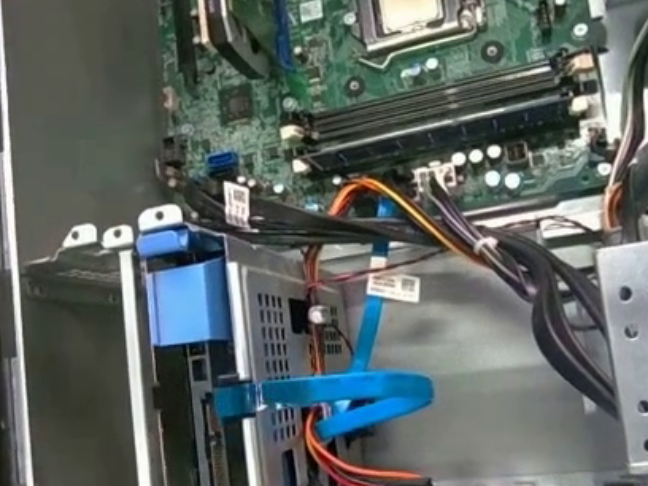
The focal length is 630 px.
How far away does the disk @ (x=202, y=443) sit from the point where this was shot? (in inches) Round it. approx. 8 inches
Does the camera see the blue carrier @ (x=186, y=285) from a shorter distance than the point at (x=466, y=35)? yes
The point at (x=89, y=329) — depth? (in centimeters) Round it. approx. 29 centimeters
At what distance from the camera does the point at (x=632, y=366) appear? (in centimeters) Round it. approx. 16 centimeters
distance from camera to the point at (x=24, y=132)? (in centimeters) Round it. approx. 25 centimeters
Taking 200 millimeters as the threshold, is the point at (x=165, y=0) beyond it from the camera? yes
